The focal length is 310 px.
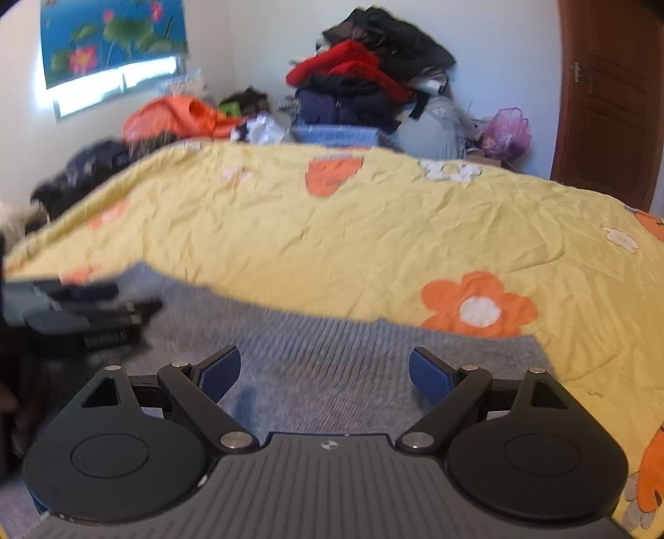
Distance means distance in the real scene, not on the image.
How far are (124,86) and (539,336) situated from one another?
2505 mm

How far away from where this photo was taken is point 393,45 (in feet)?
4.435

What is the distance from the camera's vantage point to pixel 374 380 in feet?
0.546

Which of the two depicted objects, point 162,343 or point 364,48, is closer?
point 162,343

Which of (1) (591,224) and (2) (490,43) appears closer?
(1) (591,224)

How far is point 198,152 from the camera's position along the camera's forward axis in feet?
2.020

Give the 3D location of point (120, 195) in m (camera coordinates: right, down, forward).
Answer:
(-0.420, -0.165, 0.510)

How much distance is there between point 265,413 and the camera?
0.522 ft

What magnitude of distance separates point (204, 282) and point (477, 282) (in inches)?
9.61

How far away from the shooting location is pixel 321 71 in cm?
136.9

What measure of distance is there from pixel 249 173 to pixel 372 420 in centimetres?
45.2

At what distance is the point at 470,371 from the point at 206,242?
313 mm

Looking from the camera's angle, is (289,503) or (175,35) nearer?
(289,503)

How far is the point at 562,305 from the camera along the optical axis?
201 mm

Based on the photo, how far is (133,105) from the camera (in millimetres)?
1633

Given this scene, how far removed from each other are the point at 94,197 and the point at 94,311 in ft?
1.586

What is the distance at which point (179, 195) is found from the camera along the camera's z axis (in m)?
0.448

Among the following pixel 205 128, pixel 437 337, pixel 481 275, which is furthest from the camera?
pixel 205 128

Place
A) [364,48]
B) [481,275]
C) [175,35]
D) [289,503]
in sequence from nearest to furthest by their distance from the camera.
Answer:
[289,503], [481,275], [364,48], [175,35]

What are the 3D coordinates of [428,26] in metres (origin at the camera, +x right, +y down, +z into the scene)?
(0.670, -1.669, 1.470)

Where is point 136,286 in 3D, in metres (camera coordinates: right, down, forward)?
(-0.182, 0.008, 0.255)

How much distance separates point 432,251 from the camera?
11.11 inches

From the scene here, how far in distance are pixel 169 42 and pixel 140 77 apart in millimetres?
403
